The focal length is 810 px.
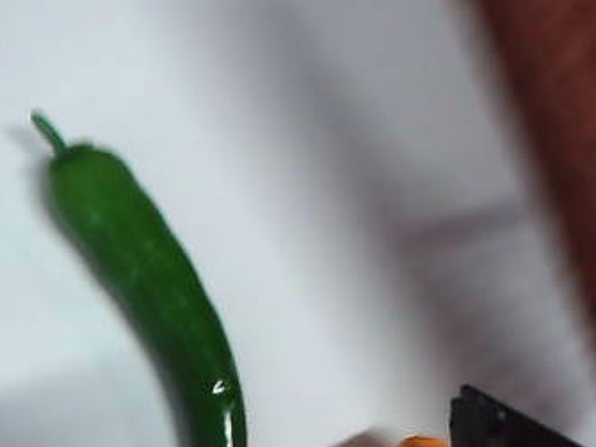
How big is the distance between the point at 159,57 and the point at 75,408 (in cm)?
16.7

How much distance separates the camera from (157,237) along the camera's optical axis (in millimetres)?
285

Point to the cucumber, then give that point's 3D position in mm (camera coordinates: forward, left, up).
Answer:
(157,292), at (281, 49, -24)

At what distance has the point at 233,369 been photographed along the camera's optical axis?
28.5 centimetres

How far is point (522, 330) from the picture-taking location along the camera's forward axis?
0.39 metres

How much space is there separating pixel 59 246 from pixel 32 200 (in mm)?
21

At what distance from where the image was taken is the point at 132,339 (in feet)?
0.96

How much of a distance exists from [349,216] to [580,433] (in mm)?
145

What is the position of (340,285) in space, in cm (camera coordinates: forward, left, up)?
(35.2, -1.8, -2.7)

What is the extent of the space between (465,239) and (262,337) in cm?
13.0

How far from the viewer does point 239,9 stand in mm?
404

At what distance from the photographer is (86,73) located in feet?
1.11

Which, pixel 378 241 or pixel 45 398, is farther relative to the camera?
pixel 378 241

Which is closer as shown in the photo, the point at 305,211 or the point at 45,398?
the point at 45,398

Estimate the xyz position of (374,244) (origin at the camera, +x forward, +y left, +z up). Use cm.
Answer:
(37.3, -3.5, -1.0)

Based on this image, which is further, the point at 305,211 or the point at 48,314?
the point at 305,211

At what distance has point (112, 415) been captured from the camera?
27.4 centimetres

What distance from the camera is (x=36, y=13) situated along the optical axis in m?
0.34
